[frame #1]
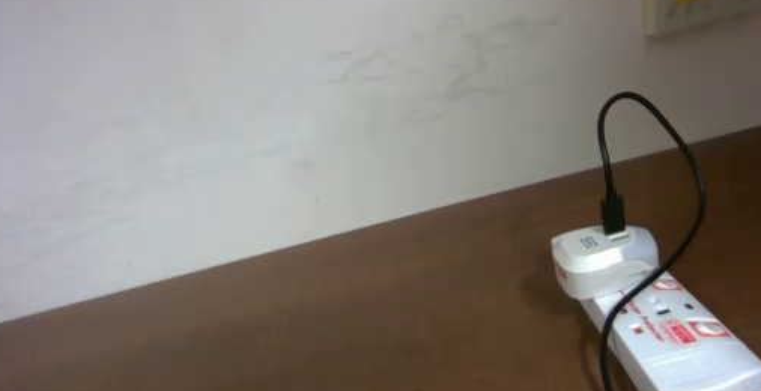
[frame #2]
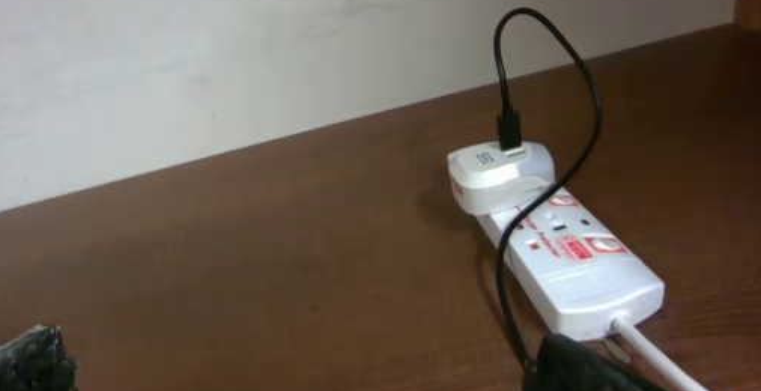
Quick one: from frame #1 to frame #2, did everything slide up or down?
Up
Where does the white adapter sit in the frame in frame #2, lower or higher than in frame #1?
Higher
